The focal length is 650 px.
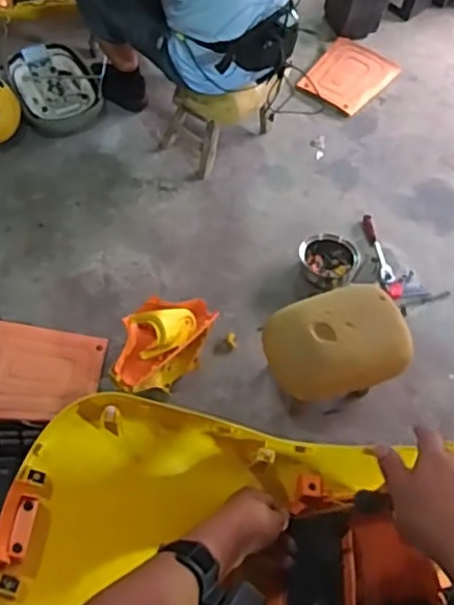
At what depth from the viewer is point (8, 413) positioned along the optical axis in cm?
163.5

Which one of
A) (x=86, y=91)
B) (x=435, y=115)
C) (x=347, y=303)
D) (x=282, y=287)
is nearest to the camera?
(x=347, y=303)

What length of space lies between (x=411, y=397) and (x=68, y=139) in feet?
4.318

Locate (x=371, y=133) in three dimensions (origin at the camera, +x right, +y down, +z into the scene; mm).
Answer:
(489, -577, 2194)

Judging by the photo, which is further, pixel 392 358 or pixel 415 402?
pixel 415 402

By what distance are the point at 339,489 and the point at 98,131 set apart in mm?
1604

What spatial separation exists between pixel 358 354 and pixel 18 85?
1.368 m

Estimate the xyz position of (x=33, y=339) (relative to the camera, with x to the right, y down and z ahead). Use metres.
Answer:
(-0.516, 0.099, 1.705)

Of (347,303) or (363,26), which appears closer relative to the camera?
(347,303)

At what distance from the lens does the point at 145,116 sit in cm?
215.3

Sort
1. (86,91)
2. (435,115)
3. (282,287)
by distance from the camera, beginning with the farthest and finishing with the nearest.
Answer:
(435,115) > (86,91) > (282,287)

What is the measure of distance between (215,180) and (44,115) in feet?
1.954

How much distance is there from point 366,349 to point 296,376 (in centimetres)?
17.2

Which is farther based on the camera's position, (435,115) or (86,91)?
(435,115)

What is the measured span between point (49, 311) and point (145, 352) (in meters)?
0.339

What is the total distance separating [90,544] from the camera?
0.690m

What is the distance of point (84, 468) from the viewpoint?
26.85 inches

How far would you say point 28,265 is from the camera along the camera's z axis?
1802 millimetres

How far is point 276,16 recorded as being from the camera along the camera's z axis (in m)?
1.649

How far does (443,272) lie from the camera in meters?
1.958

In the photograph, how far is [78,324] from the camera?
5.785ft

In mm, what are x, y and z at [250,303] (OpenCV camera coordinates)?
(65, 1, 1830)

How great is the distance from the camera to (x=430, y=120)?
227.8 cm
